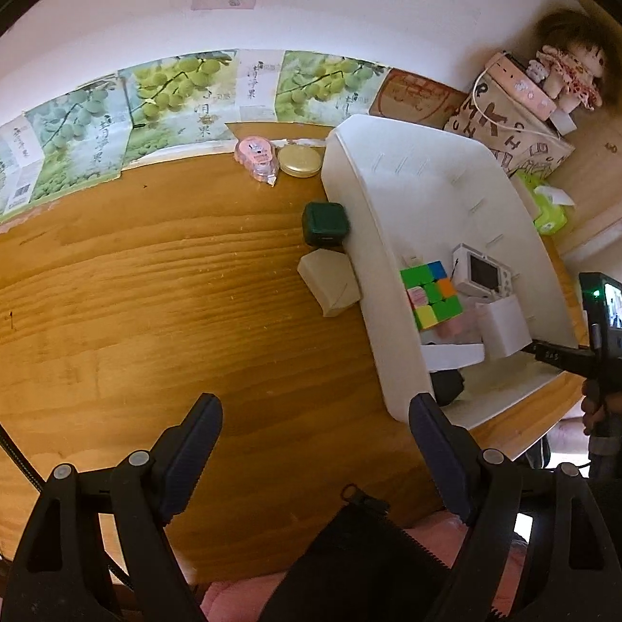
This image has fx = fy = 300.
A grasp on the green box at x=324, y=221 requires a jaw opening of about 43 mm.
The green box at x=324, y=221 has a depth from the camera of 254 mm.
